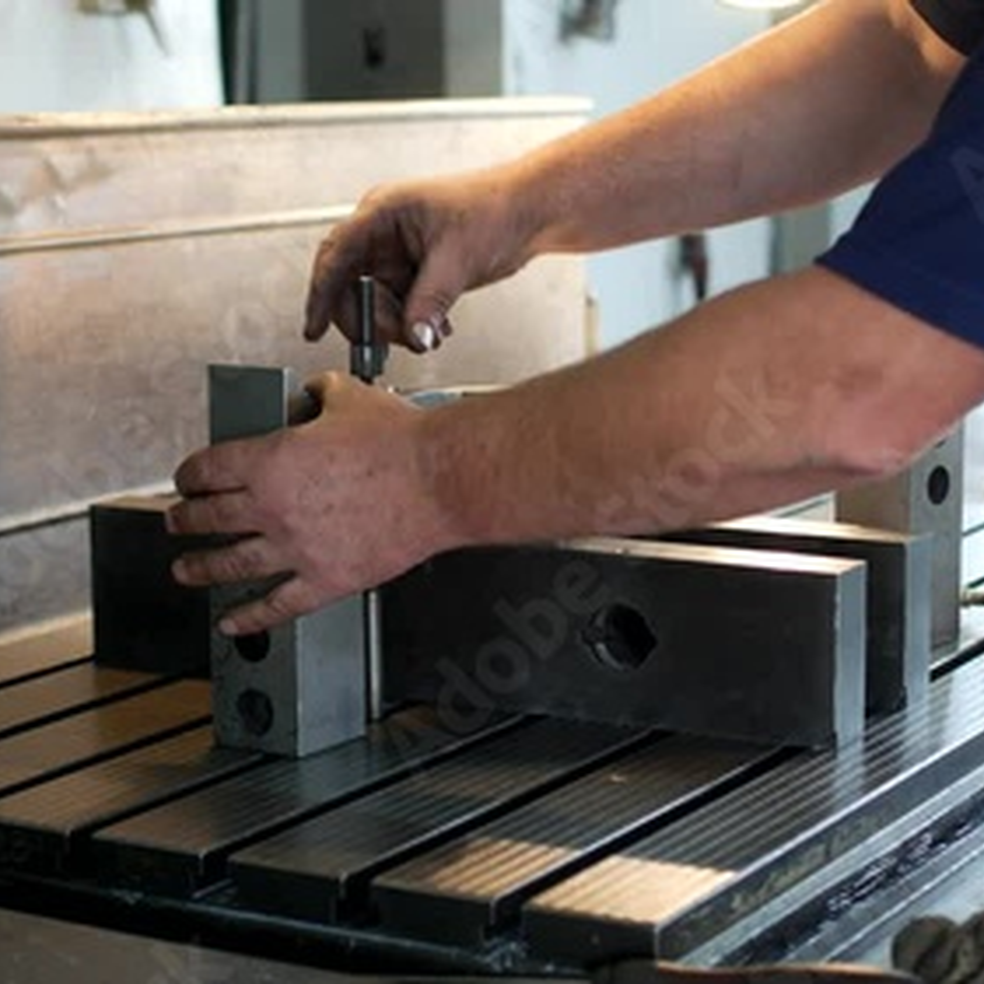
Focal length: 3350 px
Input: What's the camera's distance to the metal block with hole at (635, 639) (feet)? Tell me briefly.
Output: Around 5 feet.
